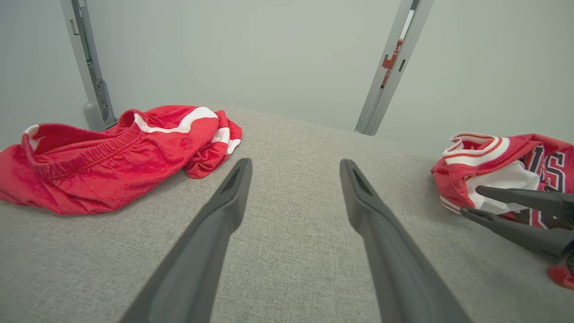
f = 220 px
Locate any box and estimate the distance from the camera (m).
Not in this picture
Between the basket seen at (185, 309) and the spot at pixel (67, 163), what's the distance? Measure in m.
Basket not visible
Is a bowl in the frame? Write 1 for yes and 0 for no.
0
